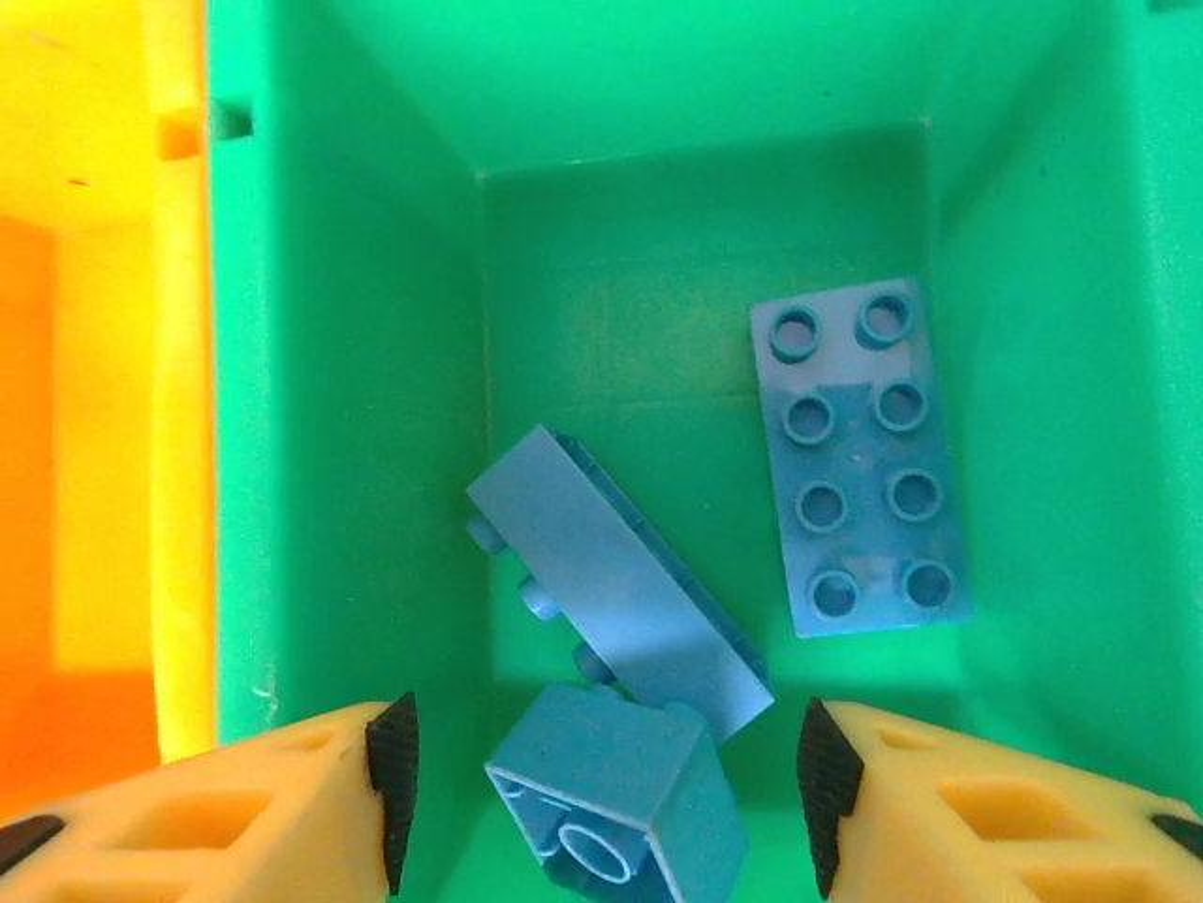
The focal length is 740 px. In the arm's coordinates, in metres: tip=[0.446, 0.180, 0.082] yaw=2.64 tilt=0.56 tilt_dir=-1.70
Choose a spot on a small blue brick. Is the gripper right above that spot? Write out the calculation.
Small blue brick: at (850, 399)
Where the gripper would land: (649, 680)
Gap right in the image: about 0.035 m
Gap up in the image: about 0.049 m
Image right, in the arm's axes = (cos(yaw), sin(yaw)) = (cos(2.64), sin(2.64)) = (-0.877, 0.481)
Image up, in the arm's axes = (-sin(yaw), cos(yaw)) = (-0.481, -0.877)
Move = gap right * image right + gap up * image up = 0.035 * (-0.877, 0.481) + 0.049 * (-0.481, -0.877) = (-0.054, -0.026) m
Goal = tip + move = (0.446, 0.180) + (-0.054, -0.026) = (0.392, 0.154) m
Length of the move = sqrt((-0.054)^2 + (-0.026)^2) = 0.060 m
Lined up (within 0.02 m)? 0.060 >= 0.02, so no
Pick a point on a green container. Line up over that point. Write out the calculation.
Green container: at (502, 215)
Where the gripper would land: (649, 680)
Gap right in the image: about -0.037 m
Gap up in the image: about 0.096 m
Image right, in the arm's axes = (cos(yaw), sin(yaw)) = (cos(2.64), sin(2.64)) = (-0.877, 0.481)
Image up, in the arm's axes = (-sin(yaw), cos(yaw)) = (-0.481, -0.877)
Move = gap right * image right + gap up * image up = -0.037 * (-0.877, 0.481) + 0.096 * (-0.481, -0.877) = (-0.014, -0.102) m
Goal = tip + move = (0.446, 0.180) + (-0.014, -0.102) = (0.432, 0.078) m
Length of the move = sqrt((-0.014)^2 + (-0.102)^2) = 0.103 m
Lined up to begin with (within 0.02 m)? 0.103 >= 0.02, so no
